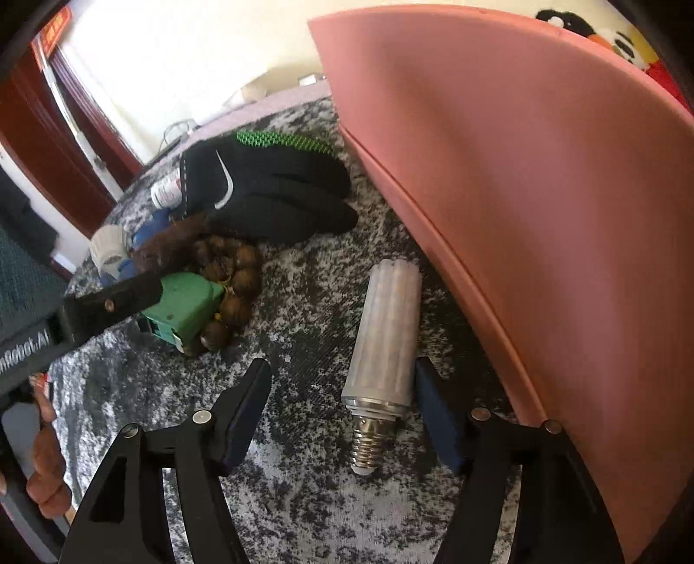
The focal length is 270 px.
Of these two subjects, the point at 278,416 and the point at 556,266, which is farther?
the point at 278,416

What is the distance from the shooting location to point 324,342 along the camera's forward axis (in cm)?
14.2

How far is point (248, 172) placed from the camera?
182 mm

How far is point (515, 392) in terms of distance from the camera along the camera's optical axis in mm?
94

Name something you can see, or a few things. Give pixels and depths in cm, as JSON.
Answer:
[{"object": "beads", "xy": [238, 282], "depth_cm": 16.6}, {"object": "white corn-type LED bulb", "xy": [385, 334], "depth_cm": 11.3}, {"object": "tape measure", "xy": [184, 306], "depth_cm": 14.6}, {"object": "pink box", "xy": [541, 195], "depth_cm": 4.4}]

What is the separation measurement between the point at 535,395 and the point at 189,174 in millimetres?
309

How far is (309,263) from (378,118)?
98 millimetres

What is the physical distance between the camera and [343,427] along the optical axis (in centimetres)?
11.8

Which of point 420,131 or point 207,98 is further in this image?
point 207,98

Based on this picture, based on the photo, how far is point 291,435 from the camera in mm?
122

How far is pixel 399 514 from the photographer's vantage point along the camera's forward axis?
3.54 inches

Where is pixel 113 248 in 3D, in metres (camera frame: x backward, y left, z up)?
(-0.222, 0.263, 0.055)

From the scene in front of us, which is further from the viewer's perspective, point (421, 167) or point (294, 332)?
point (294, 332)

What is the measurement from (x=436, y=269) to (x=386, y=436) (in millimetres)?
92

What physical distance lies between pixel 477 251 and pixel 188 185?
25.9 centimetres

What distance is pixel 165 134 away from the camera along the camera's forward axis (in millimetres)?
565

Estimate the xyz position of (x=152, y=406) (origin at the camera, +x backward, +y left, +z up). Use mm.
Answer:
(-152, 144, -84)

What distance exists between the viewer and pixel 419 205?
12.5cm
